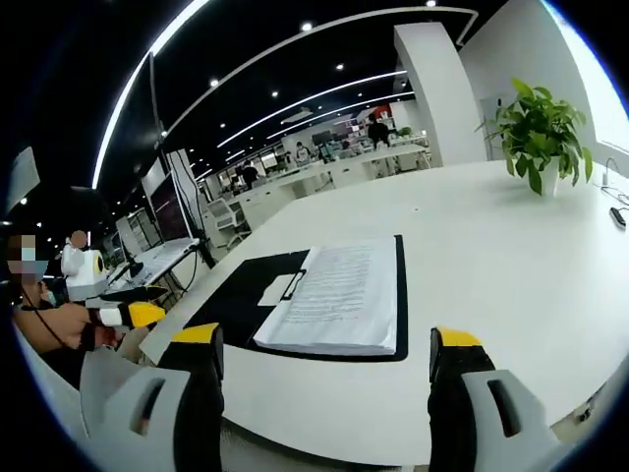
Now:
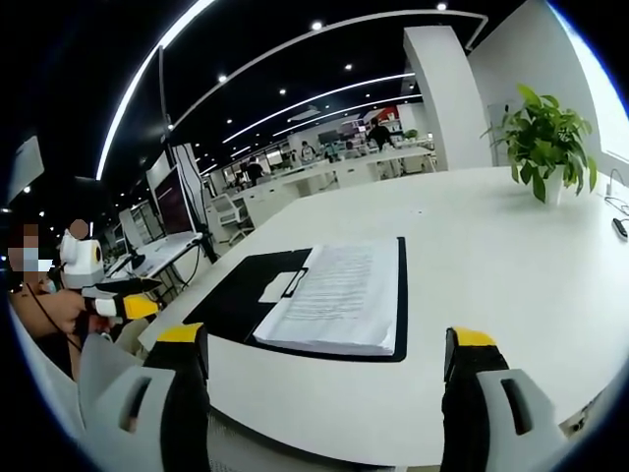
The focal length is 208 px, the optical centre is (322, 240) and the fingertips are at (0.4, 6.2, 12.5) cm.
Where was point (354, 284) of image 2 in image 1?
[352, 284]
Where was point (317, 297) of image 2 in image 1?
[316, 298]
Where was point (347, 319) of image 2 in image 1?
[347, 319]
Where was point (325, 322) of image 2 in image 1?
[325, 323]
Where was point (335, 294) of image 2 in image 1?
[334, 295]
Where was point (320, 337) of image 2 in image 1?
[321, 339]
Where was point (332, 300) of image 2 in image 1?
[331, 301]
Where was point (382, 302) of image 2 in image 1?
[382, 301]
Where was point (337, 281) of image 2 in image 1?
[335, 282]
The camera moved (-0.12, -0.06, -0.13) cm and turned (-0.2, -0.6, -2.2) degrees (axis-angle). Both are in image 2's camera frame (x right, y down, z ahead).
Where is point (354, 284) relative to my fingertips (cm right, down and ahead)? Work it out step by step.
Match in image 1: (352, 284)
Lens distortion: small
With the camera's turn undone = (352, 284) rotated by (0.2, 0.6, 2.2) degrees = (353, 284)
Parallax in x = 353 - 354 = -1 px, too small to triangulate
Depth ≈ 35.3 cm
Right of the camera = (x - centre x) * depth / focal length = (354 - 322) * 35.3 / 208 = 5.4 cm
Down from the camera = (y - centre y) * depth / focal length = (284 - 240) * 35.3 / 208 = 7.5 cm
Offset = (right, down, depth) - fingertips = (5.4, 7.5, 35.3) - (0.4, 6.2, 12.5) = (5.0, 1.3, 22.8) cm
Between the fingers? no
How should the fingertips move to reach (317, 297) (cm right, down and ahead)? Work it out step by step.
Match in image 1: (316, 298)
Lens distortion: small
With the camera's turn undone = (316, 298) rotated by (0.2, 0.6, 2.2) degrees = (316, 297)
Parallax in x = 316 - 317 = -1 px, too small to triangulate
Depth ≈ 35.1 cm
Right of the camera ≈ -0.9 cm
Down from the camera ≈ 9.8 cm
Offset = (right, down, depth) - fingertips = (-0.9, 9.8, 35.1) - (0.4, 6.2, 12.5) = (-1.3, 3.6, 22.6) cm
Between the fingers? no
